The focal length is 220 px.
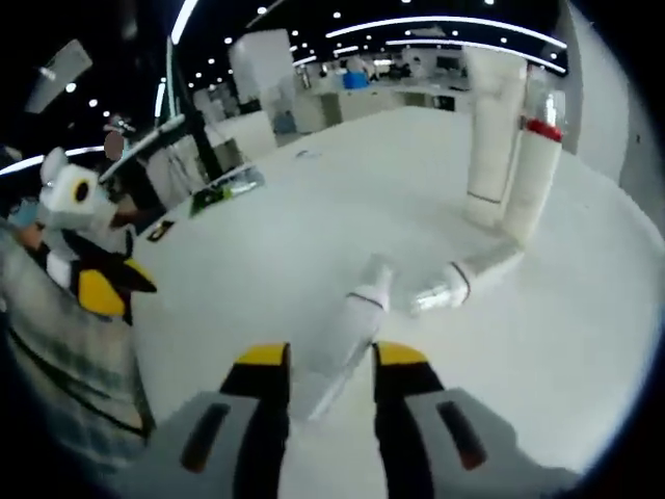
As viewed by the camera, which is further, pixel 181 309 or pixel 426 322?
pixel 181 309

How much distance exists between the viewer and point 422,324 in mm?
138

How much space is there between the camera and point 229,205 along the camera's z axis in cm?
32.2

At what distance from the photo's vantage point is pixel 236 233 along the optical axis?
0.258 metres

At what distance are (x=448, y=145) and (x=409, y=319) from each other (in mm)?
409

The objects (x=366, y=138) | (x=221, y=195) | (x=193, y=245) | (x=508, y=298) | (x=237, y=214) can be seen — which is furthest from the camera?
(x=366, y=138)

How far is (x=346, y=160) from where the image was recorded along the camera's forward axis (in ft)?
1.203

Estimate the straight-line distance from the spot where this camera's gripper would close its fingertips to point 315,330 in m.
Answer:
0.033

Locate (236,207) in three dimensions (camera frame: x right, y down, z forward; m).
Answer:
(-0.148, -0.062, 0.311)

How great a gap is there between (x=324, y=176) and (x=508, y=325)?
0.312 metres

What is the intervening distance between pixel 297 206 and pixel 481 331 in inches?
9.68

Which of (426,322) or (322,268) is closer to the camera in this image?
(426,322)

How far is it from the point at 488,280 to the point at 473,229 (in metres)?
0.090

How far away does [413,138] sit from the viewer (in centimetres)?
42.5

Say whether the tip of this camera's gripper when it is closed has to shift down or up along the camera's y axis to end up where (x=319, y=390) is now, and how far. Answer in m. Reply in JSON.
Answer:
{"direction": "down", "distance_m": 0.019}

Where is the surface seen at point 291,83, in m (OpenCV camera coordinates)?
(-0.692, -2.781, 2.887)

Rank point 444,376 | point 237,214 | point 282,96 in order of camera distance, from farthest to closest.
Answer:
point 282,96, point 237,214, point 444,376

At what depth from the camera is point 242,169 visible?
430 mm

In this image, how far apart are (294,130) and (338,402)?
163.57 inches

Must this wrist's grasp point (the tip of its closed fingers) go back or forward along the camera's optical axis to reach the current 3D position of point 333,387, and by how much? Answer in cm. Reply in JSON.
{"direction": "back", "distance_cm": 3.1}

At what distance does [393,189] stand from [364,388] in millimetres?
235

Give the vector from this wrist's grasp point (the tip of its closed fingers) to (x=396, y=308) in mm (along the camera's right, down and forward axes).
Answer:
(36, -10, 24)

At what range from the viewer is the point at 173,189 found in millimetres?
1371

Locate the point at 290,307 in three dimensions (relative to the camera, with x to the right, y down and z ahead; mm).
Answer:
(-34, 48, 168)

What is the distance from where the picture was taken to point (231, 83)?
3.595 m

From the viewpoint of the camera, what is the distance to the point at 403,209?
9.31 inches

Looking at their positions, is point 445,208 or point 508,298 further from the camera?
point 445,208
